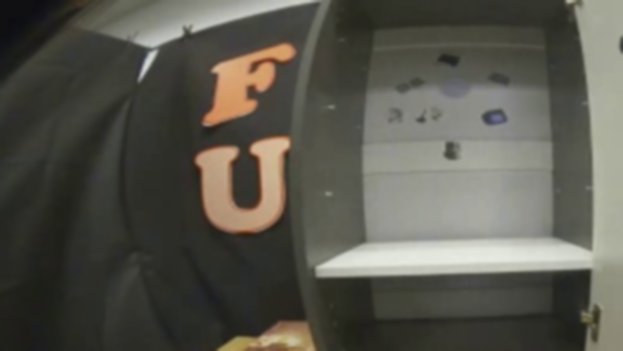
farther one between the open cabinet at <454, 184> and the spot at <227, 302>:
The spot at <227, 302>
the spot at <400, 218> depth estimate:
74.7 cm
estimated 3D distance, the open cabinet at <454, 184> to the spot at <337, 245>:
28.4 cm
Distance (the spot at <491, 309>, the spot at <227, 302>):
77.2 cm
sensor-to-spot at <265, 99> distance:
107.4 cm
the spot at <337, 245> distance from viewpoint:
61.0 cm
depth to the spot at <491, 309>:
71.7 cm
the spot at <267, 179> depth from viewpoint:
104.6 cm
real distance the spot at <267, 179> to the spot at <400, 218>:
43.4 cm
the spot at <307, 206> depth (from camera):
51.6 cm
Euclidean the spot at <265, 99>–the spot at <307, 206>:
64.4 cm
